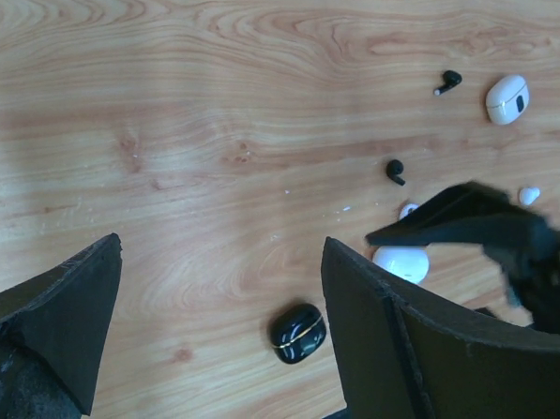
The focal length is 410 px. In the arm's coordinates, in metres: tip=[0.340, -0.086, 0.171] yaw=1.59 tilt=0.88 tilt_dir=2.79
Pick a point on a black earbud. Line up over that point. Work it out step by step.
Black earbud: pixel (452, 79)
Where the gripper would land: (131, 202)
Gap right in the image: about 0.324 m
Gap up in the image: about 0.116 m
Image right, in the arm's axes = (cos(yaw), sin(yaw)) = (cos(1.59), sin(1.59)) = (-0.019, 1.000)
Image up, in the arm's axes = (-sin(yaw), cos(yaw)) = (-1.000, -0.019)
Move = gap right * image right + gap up * image up = 0.324 * (-0.019, 1.000) + 0.116 * (-1.000, -0.019) = (-0.122, 0.322) m
Target = tip + move = (0.340, -0.086) + (-0.122, 0.322) = (0.218, 0.236) m
Distance to move = sqrt((-0.122)^2 + 0.322^2) = 0.344 m
Lined up to begin with (within 0.02 m)? 0.344 >= 0.02, so no
